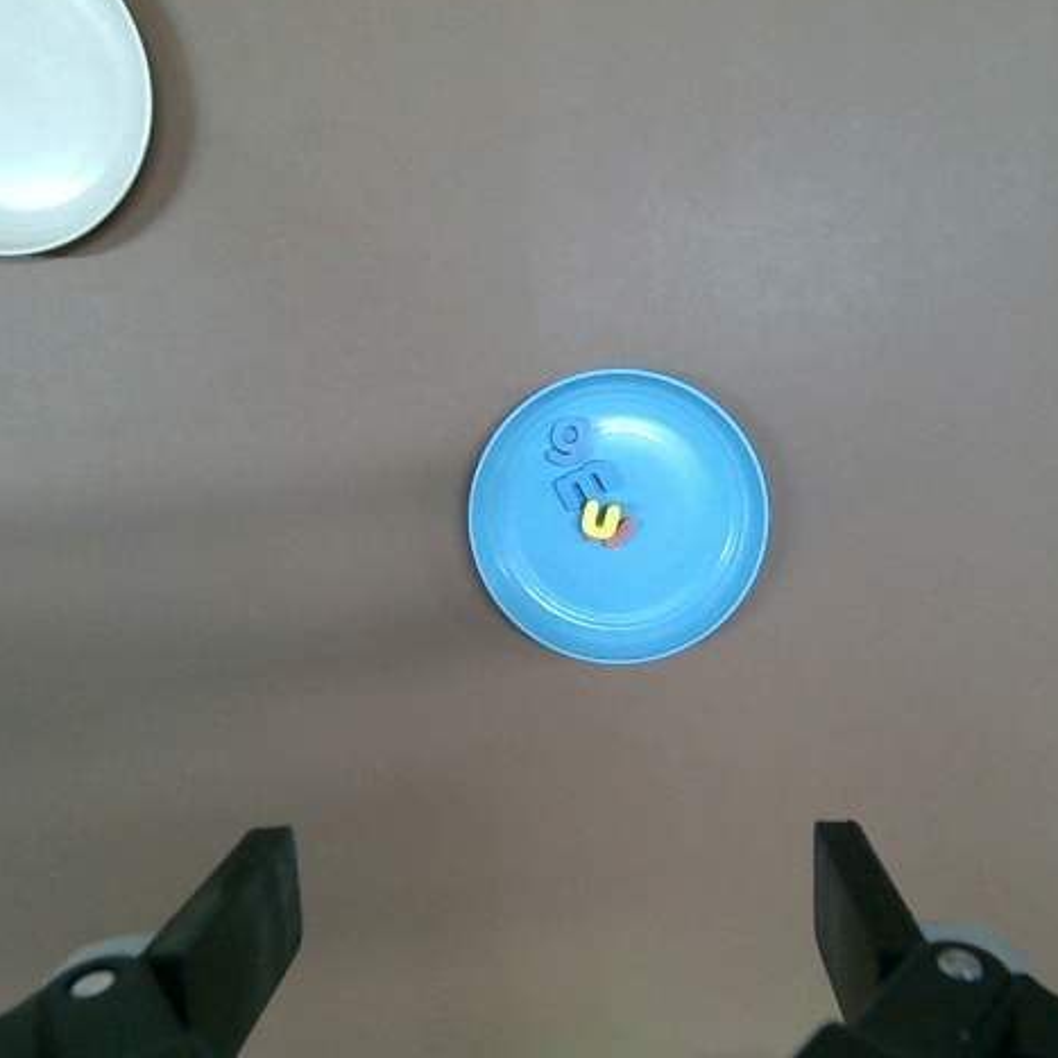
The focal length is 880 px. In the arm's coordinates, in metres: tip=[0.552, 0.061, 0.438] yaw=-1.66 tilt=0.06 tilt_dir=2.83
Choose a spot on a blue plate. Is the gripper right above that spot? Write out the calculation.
Blue plate: pixel (628, 440)
Going straight down, the gripper lands at: (603, 492)
Gap right in the picture: about 0.017 m
Gap up in the picture: about 0.035 m
Picture right, in the arm's axes = (cos(yaw), sin(yaw)) = (cos(-1.66), sin(-1.66)) = (-0.089, -0.996)
Picture up, in the arm's axes = (-sin(yaw), cos(yaw)) = (0.996, -0.089)
Move = gap right * picture right + gap up * picture up = 0.017 * (-0.089, -0.996) + 0.035 * (0.996, -0.089) = (0.033, -0.020) m
Target = tip + move = (0.552, 0.061) + (0.033, -0.020) = (0.585, 0.041) m
Length of the move = sqrt(0.033^2 + (-0.020)^2) = 0.039 m
Lined up (within 0.02 m)? 0.039 >= 0.02, so no
